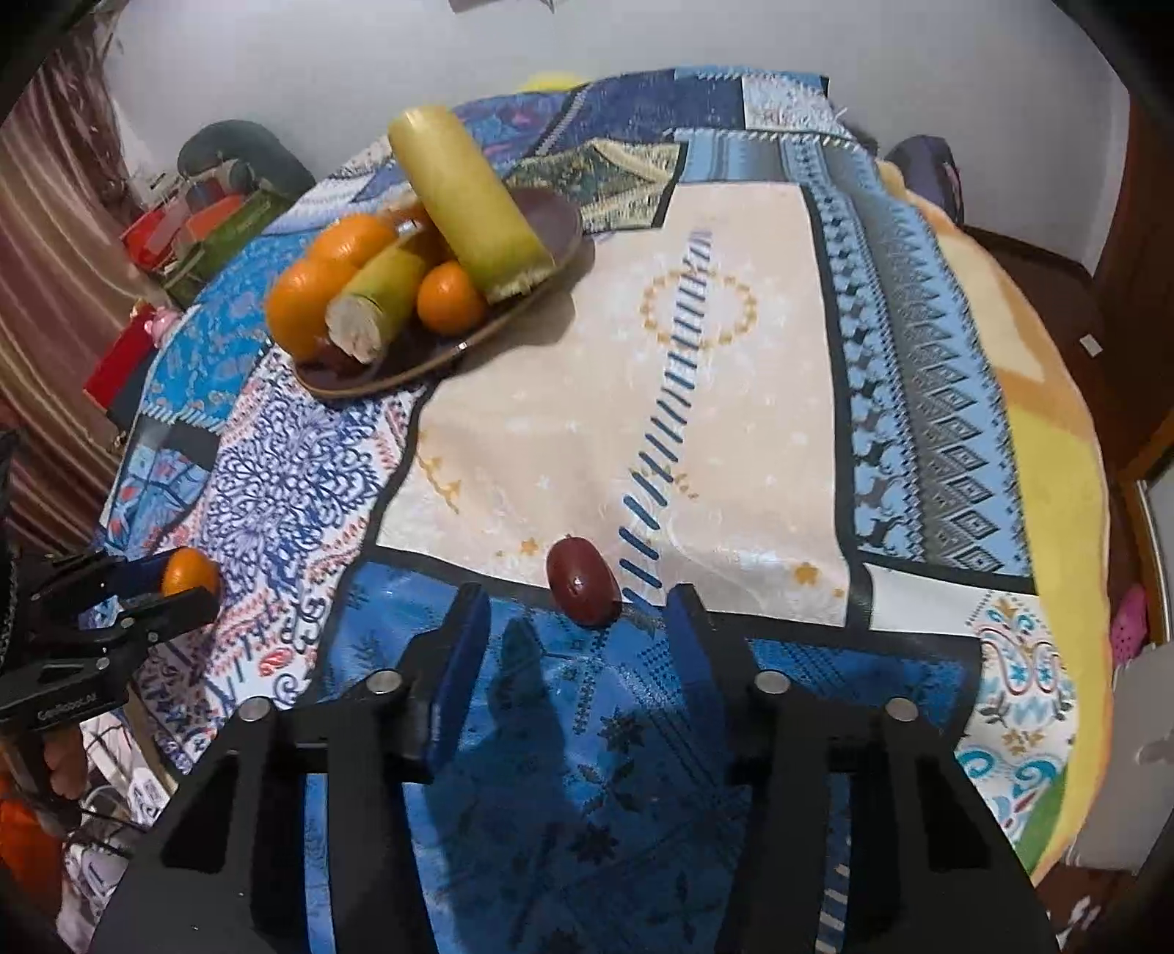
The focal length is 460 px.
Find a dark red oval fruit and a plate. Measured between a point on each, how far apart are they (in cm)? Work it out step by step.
Dark red oval fruit: at (580, 577), depth ≈ 13.3 cm
Plate: at (417, 352), depth ≈ 20.4 cm
Offset in the image plane ≈ 12.0 cm
Depth offset = 20.4 − 13.3 = 7.1 cm
Total distance = √(offset in the image plane² + depth offset²) = √(12.0² + 7.1²) = 13.9 cm
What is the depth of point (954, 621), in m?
0.089
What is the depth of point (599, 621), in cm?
13.4
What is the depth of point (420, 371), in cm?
18.9
